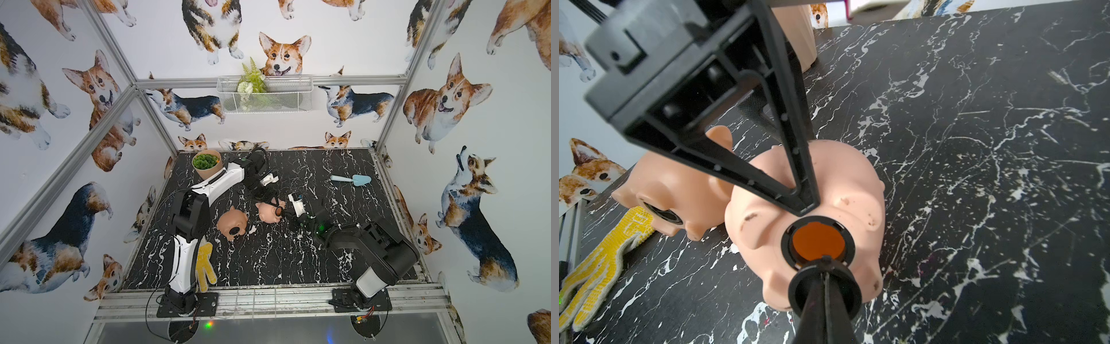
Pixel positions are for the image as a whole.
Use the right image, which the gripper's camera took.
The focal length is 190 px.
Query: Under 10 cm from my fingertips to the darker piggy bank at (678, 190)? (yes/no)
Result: No
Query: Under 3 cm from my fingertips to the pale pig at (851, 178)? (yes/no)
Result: No
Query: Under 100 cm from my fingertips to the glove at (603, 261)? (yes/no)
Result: Yes
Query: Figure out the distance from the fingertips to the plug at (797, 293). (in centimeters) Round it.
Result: 2
